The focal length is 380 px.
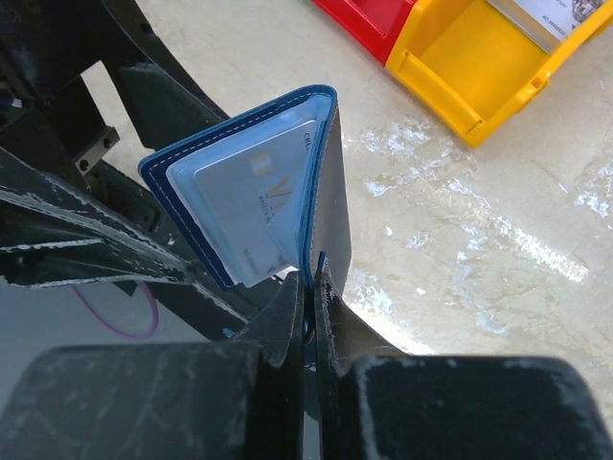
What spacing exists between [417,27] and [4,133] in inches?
12.16

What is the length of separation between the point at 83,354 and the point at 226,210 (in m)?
0.120

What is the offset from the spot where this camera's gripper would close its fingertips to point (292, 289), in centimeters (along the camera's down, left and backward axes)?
(-0.1, 0.5, 3.0)

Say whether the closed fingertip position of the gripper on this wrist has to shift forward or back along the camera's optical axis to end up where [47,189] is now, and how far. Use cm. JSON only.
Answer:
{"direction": "back", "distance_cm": 2.0}

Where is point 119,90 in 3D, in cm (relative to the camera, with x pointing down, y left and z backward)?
(-7.6, 10.2, -19.4)

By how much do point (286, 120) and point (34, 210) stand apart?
101 millimetres

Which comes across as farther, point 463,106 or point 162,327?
point 162,327

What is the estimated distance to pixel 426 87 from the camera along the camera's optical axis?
34.9cm

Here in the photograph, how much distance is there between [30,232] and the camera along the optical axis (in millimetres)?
146

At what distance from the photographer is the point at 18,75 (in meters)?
0.153

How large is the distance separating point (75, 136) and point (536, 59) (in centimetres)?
39.0

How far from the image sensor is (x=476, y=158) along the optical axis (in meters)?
0.374

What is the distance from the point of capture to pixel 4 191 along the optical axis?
4.92 inches

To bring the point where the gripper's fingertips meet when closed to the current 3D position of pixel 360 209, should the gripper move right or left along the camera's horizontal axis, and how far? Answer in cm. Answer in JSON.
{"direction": "right", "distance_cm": 5.2}

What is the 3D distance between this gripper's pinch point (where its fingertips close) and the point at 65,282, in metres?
0.105

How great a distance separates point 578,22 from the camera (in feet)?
1.047

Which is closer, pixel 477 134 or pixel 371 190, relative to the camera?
pixel 477 134

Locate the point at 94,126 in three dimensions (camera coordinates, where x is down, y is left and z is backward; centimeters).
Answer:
(-6.0, 12.1, -20.5)

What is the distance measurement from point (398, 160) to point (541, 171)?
0.136 m

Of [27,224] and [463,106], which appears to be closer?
[27,224]

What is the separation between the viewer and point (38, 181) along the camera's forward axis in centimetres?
12.8

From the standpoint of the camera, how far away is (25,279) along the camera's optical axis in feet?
0.522

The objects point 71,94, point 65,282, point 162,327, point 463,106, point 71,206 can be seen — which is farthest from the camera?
point 162,327

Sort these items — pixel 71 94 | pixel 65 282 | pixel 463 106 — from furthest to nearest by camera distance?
pixel 463 106
pixel 71 94
pixel 65 282

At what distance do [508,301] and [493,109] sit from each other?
18.8 cm

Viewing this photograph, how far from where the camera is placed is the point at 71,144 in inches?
7.61

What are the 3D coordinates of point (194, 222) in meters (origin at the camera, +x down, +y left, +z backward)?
(-0.005, 0.048, -0.151)
